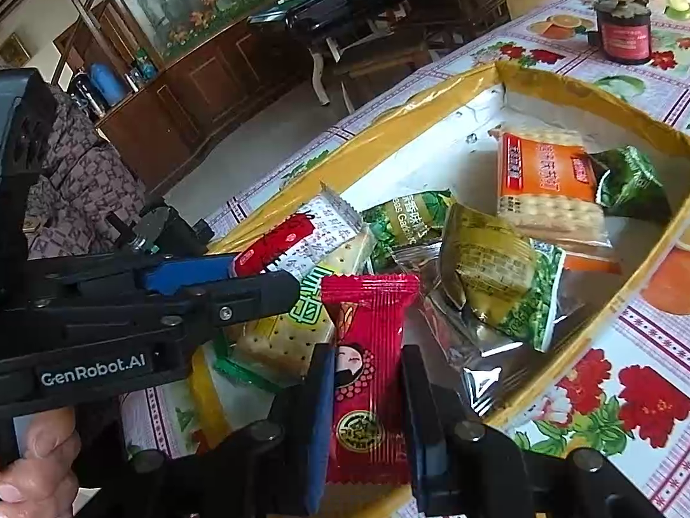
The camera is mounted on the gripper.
Operator: Can the hand, opened 0.09 m, get around the yellow-green snack packet at pixel 503,275?
Robot: yes
Operator: depth of the yellow-green snack packet at pixel 503,275
Robot: 0.14 m
